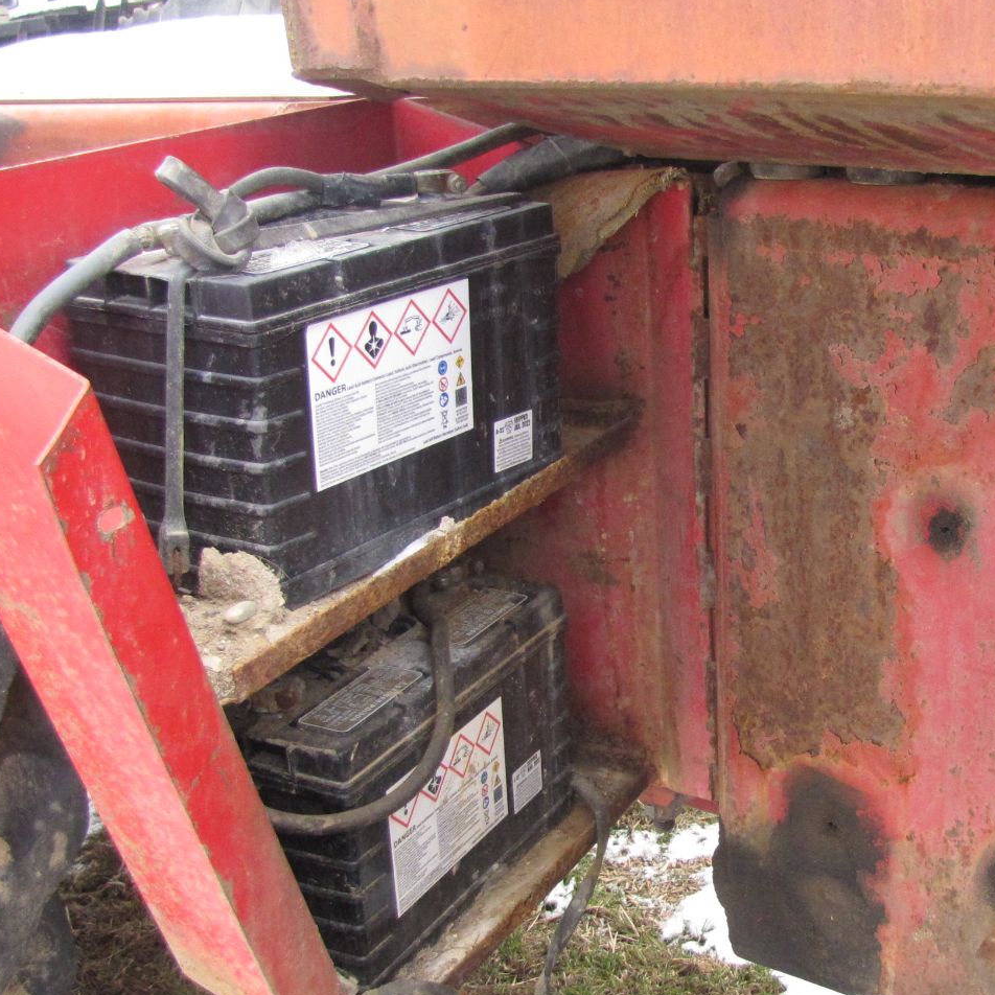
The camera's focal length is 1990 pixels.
**Question:** Which is the more faraway one, the black battery @ (x=341, y=382) or pixel (x=722, y=562)?
(A) the black battery @ (x=341, y=382) (B) pixel (x=722, y=562)
**Answer:** B

**Question:** The black battery @ (x=341, y=382) is how far from pixel (x=722, y=562)?
(A) 3.01 meters (B) 0.34 meters (C) 1.45 meters (D) 0.70 meters
**Answer:** B

**Question:** Can you tell how far pixel (x=505, y=456) is from the camera?
(A) 11.67 meters (B) 5.82 meters (C) 2.90 meters (D) 1.45 meters
**Answer:** D

**Question:** Give me the range from the camera to the lower black battery @ (x=385, y=737).
(A) 1.40 meters (B) 2.26 meters
**Answer:** A

**Question:** I'd like to know the distance between pixel (x=617, y=232) and the lower black battery @ (x=385, y=737).
(A) 0.41 meters (B) 0.75 meters
**Answer:** A

